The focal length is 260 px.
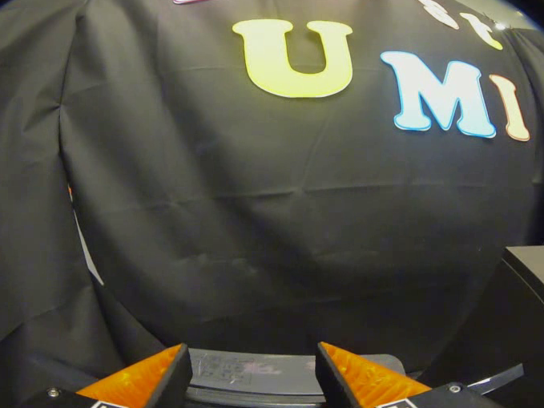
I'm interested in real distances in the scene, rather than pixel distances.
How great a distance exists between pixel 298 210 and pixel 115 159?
476 millimetres

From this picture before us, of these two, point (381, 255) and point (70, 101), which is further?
point (381, 255)

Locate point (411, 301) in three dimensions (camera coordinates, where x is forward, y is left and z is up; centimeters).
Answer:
(73.4, -47.6, -35.4)

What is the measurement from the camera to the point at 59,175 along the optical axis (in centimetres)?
47.7

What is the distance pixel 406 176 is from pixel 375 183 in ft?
0.331

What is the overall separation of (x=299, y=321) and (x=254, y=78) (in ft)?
2.608

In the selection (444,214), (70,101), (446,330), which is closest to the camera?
(70,101)

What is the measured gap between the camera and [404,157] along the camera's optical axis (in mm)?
650

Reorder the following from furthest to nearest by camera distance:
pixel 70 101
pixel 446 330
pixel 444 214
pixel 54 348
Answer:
pixel 446 330 > pixel 444 214 > pixel 70 101 > pixel 54 348

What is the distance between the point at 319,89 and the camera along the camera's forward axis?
620mm

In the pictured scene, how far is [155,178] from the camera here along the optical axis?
0.584 m

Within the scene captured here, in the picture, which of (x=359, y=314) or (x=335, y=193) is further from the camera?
(x=359, y=314)

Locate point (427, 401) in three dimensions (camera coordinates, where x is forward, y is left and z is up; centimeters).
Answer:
(5.4, -5.8, -7.6)

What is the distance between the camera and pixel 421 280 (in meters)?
0.716

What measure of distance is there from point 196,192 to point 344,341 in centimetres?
72.7

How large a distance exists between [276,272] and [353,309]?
300 mm

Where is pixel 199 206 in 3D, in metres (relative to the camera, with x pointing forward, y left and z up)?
(0.622, 0.174, -0.004)

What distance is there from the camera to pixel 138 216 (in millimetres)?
582

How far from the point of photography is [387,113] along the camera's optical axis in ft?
2.074

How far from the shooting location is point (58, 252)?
0.455 meters

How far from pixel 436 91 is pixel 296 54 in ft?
1.365

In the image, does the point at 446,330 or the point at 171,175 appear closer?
the point at 171,175

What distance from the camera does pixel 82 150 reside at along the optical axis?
0.507 m
